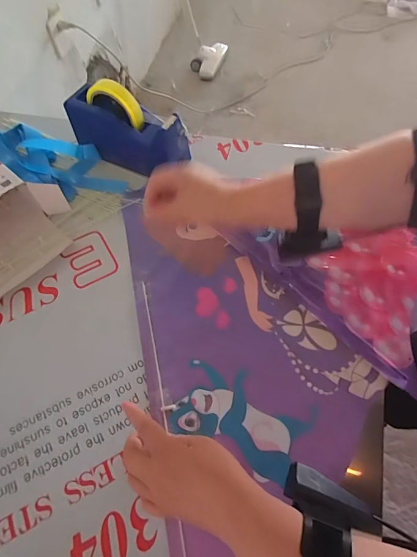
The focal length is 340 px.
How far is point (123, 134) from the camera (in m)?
0.525
